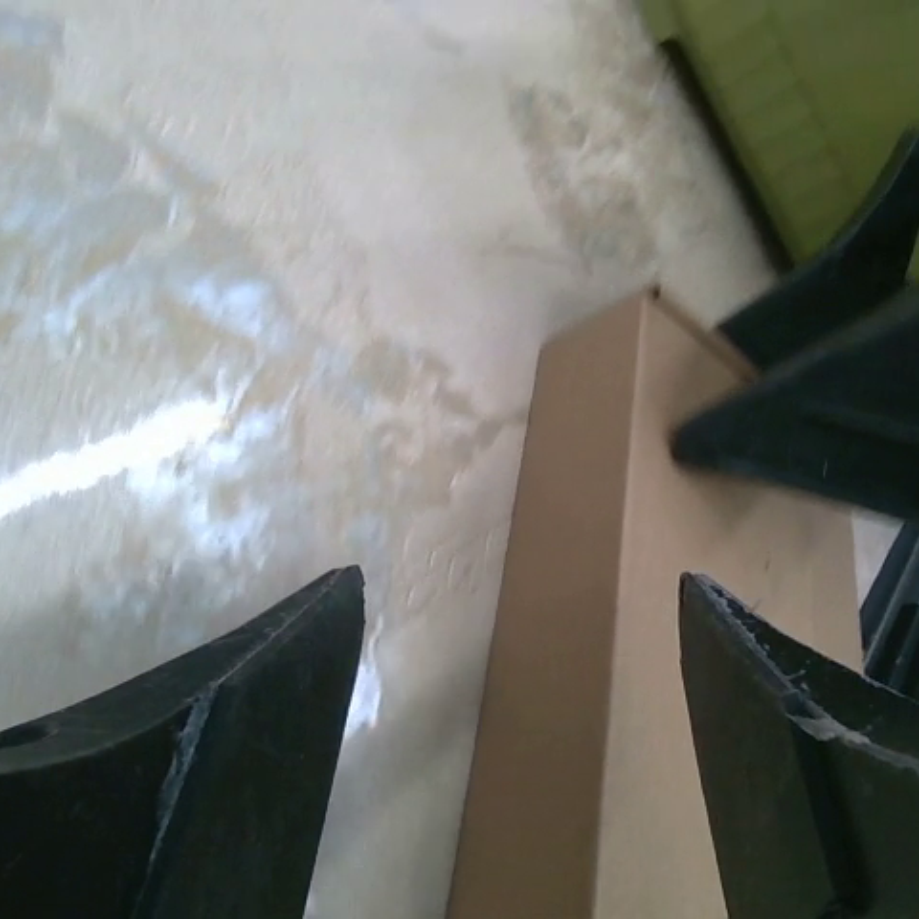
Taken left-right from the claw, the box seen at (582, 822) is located 1.3cm to the right.
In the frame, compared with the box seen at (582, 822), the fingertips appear higher.
